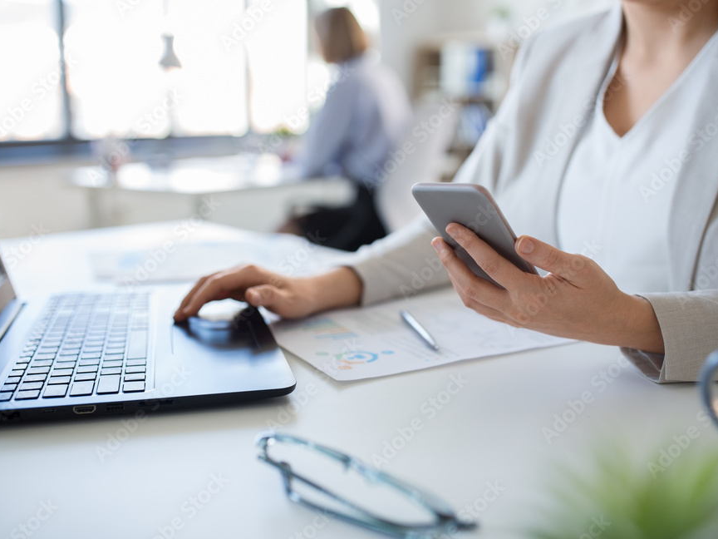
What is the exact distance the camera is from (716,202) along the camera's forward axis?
85 cm

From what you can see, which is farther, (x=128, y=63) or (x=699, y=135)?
(x=128, y=63)

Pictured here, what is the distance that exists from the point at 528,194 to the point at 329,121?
2.28 m

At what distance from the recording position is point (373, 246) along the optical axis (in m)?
1.08

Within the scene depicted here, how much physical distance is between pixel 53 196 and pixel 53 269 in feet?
9.77

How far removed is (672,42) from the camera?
1.03 m

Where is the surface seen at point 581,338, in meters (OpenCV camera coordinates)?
(0.24, 0.07, 0.71)

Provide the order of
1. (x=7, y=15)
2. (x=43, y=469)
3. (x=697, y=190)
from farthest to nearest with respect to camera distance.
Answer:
(x=7, y=15)
(x=697, y=190)
(x=43, y=469)

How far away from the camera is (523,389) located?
68 cm

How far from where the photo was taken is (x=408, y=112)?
3668 mm

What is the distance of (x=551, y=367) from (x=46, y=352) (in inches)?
21.8

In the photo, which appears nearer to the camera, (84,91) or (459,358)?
(459,358)

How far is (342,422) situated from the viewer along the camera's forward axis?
0.60m

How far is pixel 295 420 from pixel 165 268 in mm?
688

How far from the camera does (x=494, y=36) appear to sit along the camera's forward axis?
195 inches

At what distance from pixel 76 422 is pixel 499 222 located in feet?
1.40

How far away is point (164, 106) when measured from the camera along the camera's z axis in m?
4.34

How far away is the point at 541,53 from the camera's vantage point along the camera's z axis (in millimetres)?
1159

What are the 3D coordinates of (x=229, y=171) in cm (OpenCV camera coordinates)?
(-68, -51, 348)

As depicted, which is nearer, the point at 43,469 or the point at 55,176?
the point at 43,469

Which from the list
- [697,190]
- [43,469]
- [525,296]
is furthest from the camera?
[697,190]

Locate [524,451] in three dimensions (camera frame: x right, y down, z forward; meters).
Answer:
(0.14, 0.15, 0.55)

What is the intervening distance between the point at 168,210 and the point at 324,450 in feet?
13.8
